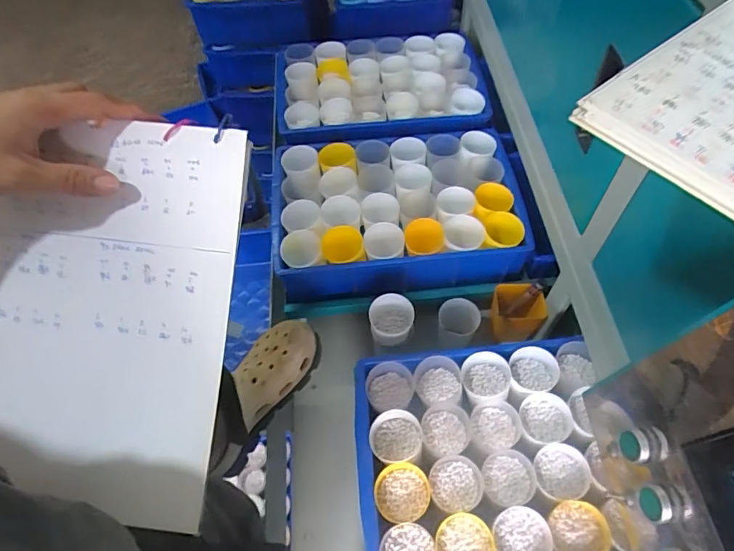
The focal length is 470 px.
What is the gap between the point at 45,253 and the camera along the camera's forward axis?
0.37 meters

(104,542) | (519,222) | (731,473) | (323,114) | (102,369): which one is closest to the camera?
(104,542)

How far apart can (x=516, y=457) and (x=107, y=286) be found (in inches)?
18.60

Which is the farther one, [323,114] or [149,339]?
[323,114]

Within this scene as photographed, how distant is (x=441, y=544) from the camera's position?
0.52 metres

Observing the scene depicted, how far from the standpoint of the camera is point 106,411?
0.36 meters

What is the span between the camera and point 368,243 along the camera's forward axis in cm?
75.9

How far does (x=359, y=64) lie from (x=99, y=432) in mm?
808

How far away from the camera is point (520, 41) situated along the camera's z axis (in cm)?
77.5

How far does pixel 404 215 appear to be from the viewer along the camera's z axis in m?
0.74

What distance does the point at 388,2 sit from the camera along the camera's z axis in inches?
41.26

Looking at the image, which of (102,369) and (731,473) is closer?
(731,473)

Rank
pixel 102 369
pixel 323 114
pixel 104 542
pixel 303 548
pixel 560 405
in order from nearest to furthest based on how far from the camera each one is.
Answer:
pixel 104 542
pixel 102 369
pixel 560 405
pixel 303 548
pixel 323 114

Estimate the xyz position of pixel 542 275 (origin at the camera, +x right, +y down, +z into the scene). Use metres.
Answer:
(0.288, 0.001, 0.760)

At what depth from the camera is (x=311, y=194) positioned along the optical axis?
77.7 cm

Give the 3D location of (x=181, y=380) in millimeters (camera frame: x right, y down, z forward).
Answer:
(-137, 78, 359)

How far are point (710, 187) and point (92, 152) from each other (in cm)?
39.5

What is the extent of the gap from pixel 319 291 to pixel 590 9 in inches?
21.04

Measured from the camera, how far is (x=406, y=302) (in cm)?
69.8

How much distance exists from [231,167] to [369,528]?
1.349 ft

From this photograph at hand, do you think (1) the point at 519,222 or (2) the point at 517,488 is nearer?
(2) the point at 517,488

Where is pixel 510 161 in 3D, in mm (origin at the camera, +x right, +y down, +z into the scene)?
(254, -203, 827)

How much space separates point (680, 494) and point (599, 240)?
0.933 feet
